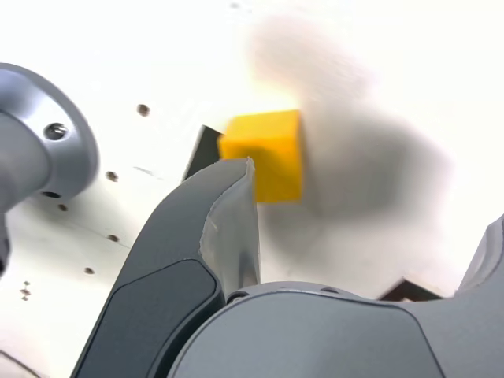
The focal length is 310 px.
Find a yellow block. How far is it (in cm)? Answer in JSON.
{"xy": [266, 137], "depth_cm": 15.7}
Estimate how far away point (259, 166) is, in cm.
16.5
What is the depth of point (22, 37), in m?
0.19
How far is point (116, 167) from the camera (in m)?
0.23
